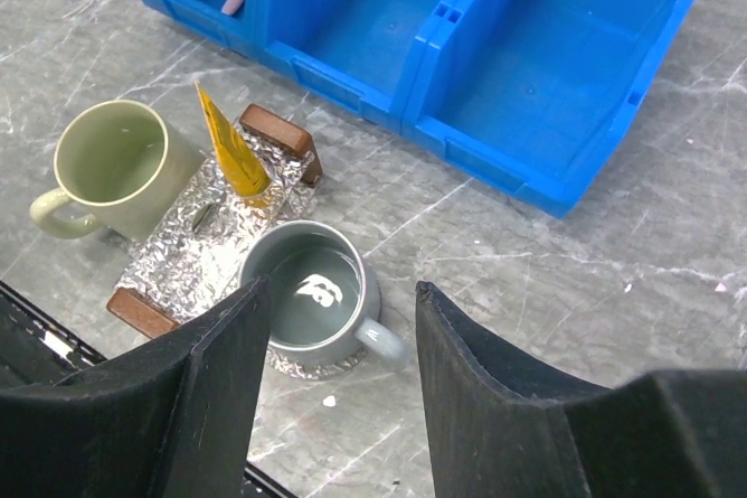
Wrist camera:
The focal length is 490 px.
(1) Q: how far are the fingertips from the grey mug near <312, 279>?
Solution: 0.274 m
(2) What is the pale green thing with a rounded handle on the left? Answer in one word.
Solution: Mug
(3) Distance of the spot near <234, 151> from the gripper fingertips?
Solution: 0.202 m
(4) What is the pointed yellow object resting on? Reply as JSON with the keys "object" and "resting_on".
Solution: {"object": "pointed yellow object", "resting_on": "foil-covered surface with brown ends"}
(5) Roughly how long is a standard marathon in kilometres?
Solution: About 42 kilometres
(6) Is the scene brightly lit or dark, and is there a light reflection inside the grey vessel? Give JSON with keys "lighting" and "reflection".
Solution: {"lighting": "bright", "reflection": true}
